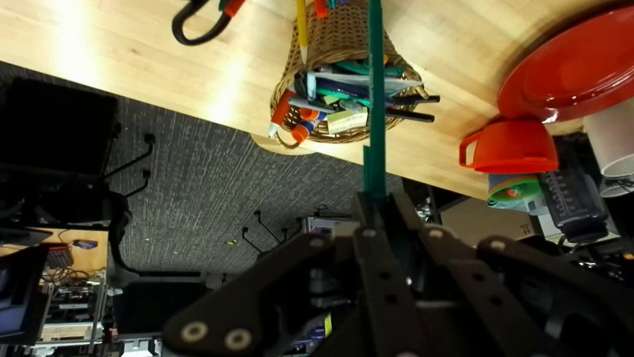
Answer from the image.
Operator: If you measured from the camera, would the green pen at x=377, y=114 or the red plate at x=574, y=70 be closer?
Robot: The green pen.
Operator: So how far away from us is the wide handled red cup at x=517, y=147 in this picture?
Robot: 62.7 cm.
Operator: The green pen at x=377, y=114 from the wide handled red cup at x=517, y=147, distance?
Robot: 56.0 cm.
